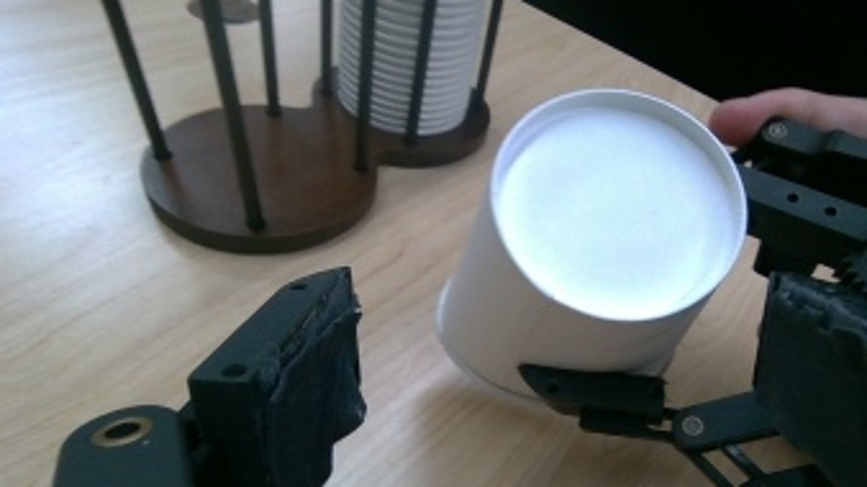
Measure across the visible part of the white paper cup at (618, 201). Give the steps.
Actual size: about 7.1 cm
Edge pixels: (553, 366), (658, 101)
Apparent size = sqrt((658 - 553)^2 + (366 - 101)^2) = 285 px
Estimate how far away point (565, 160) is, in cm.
12.5
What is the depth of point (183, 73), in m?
0.331
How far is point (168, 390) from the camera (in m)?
0.196
